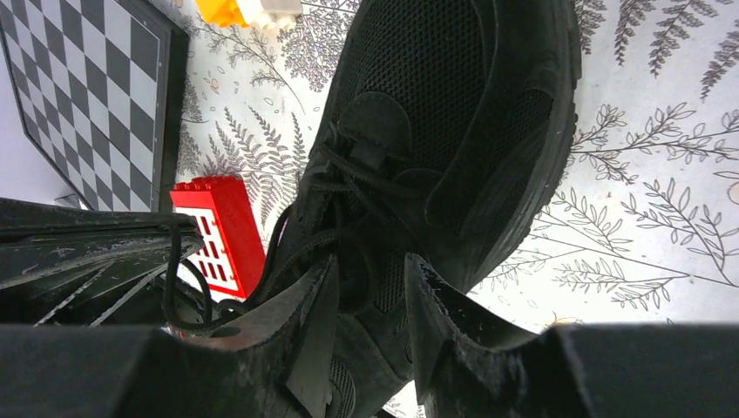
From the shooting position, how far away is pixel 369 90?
0.434ft

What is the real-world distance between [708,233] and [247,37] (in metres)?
0.273

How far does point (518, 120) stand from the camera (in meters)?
0.130

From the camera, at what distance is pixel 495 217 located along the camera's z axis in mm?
151

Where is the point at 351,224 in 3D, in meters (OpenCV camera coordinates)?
(-0.008, 0.004, 0.148)

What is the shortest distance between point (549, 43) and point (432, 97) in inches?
1.62

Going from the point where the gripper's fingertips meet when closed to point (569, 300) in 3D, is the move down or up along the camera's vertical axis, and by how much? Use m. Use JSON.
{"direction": "down", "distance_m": 0.027}

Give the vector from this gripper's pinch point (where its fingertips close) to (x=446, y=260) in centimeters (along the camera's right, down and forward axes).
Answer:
(3.1, 0.1, 0.3)

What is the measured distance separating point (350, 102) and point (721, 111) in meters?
0.135

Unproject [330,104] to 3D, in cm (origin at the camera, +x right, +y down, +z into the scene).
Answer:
(-1.7, -4.3, 15.1)

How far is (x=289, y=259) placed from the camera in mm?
156

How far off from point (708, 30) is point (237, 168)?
29.2 centimetres

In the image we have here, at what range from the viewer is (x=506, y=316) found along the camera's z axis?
0.218m

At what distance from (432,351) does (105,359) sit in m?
0.062

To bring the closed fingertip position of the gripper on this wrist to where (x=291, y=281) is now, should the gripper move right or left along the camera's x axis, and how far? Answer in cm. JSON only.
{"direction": "left", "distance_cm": 3.4}

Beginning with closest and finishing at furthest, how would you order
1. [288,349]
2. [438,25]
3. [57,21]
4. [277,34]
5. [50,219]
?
[288,349], [438,25], [50,219], [277,34], [57,21]

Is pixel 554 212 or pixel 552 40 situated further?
pixel 554 212

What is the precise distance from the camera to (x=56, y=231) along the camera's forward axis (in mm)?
150

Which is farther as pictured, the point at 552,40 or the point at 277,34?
the point at 277,34

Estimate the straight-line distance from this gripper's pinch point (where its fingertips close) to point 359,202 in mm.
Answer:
23

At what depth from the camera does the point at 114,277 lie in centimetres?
17.4

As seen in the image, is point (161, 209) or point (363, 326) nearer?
point (363, 326)

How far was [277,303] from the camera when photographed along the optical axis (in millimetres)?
93

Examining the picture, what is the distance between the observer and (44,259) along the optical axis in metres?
0.143

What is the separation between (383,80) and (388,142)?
21 mm

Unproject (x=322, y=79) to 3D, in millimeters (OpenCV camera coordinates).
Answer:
(-31, -82, 230)

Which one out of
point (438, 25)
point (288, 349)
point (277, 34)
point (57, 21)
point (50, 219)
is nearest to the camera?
point (288, 349)
